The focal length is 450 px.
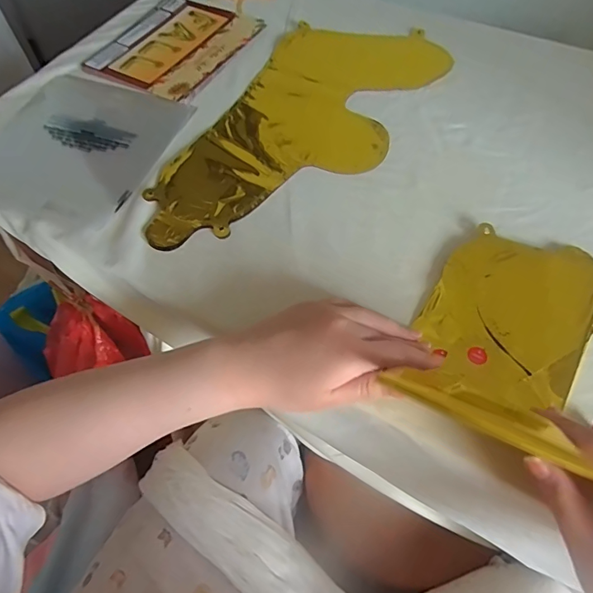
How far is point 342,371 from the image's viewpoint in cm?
30.9

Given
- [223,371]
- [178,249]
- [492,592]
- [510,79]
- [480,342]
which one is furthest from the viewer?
[510,79]

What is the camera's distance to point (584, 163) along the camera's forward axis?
472 mm

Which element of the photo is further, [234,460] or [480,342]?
[234,460]

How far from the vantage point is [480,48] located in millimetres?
592

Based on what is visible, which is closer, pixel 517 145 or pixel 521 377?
pixel 521 377

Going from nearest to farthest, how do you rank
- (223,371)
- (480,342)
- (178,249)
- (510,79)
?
(223,371), (480,342), (178,249), (510,79)

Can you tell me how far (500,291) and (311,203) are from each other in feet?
0.647

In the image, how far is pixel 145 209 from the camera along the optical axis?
45.5 centimetres

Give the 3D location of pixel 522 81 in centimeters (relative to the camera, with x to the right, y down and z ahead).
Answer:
(27.5, -26.0, 55.0)

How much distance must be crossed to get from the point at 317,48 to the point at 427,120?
0.186m

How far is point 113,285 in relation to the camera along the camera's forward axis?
1.379ft

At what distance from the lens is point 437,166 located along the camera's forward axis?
47.9cm

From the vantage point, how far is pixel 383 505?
57.8 cm

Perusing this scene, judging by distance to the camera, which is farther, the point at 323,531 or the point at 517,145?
the point at 323,531

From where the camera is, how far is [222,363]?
32.6 centimetres

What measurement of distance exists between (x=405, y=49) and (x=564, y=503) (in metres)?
0.556

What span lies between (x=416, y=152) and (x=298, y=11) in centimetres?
32.7

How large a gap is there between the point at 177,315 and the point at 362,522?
0.380 metres

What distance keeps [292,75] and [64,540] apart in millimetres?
660

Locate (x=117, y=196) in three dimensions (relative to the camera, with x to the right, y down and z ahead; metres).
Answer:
(-0.188, -0.105, 0.469)

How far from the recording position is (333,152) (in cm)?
49.5

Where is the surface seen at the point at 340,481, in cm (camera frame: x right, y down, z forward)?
(6.0, 25.3, 60.8)
